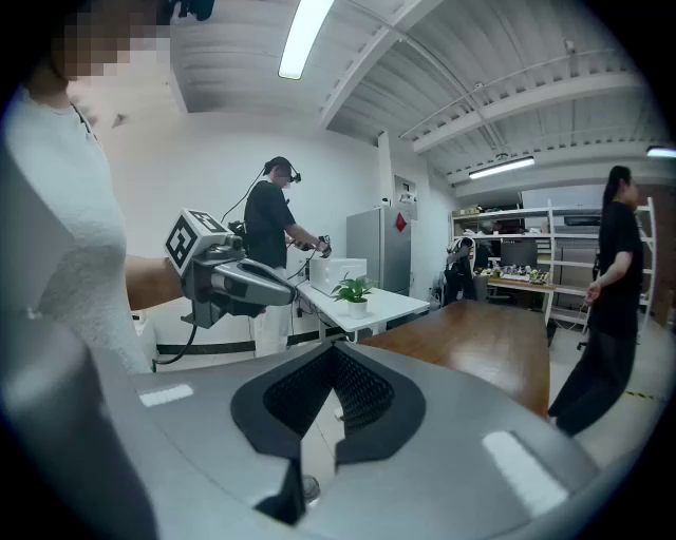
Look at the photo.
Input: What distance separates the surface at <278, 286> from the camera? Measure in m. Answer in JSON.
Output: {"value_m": 0.187}
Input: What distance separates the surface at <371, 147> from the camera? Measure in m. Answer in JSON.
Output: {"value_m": 2.121}
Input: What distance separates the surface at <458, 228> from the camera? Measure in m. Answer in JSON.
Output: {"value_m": 3.009}
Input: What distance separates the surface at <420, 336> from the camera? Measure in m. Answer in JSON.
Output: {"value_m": 0.619}
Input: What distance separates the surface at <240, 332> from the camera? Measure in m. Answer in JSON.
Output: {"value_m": 1.579}
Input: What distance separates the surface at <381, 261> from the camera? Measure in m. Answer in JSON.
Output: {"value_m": 1.489}
